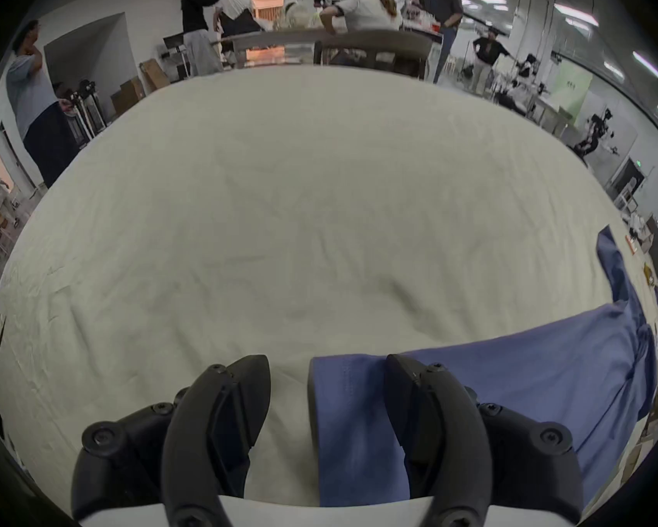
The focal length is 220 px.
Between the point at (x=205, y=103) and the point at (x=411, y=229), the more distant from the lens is the point at (x=205, y=103).
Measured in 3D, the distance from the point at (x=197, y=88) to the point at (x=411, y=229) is 68.1 cm.
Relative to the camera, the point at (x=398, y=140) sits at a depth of 23.6 cm.
